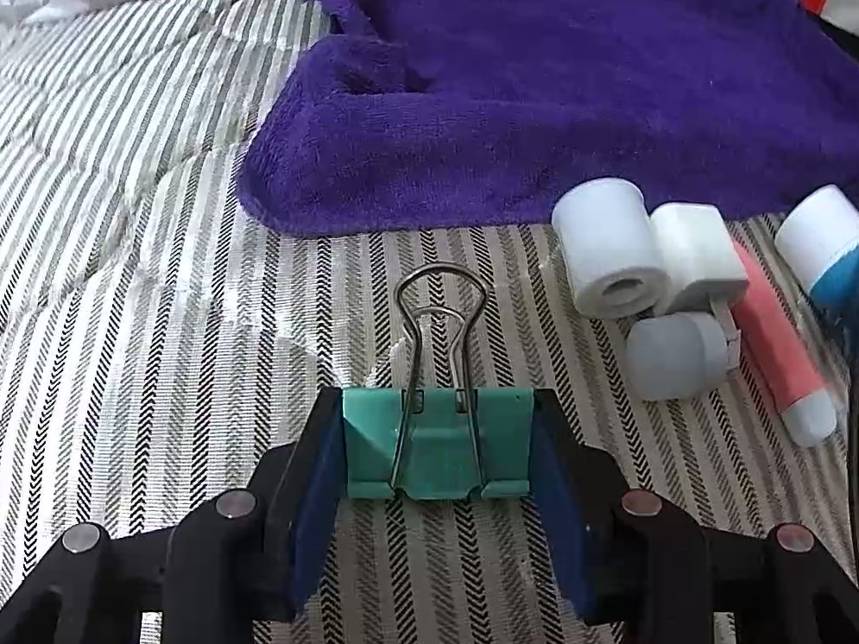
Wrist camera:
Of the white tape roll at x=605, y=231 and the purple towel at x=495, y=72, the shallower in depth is the white tape roll.
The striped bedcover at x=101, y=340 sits 0.129 m from the camera.
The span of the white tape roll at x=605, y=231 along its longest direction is 0.041 m.
